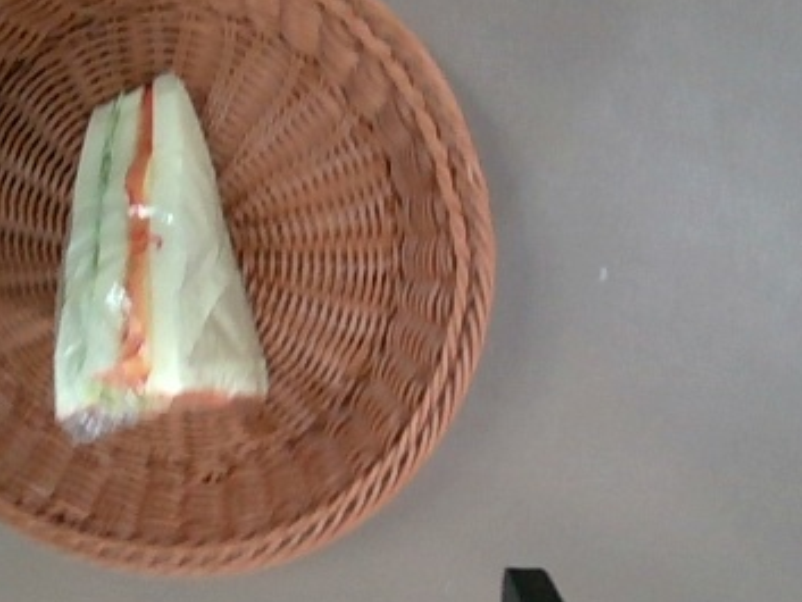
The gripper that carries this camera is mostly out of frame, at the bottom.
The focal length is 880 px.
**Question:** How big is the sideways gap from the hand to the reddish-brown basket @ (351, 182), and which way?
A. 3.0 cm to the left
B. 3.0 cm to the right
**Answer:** B. 3.0 cm to the right

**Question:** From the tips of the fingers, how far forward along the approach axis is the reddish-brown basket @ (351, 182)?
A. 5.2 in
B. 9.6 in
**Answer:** B. 9.6 in

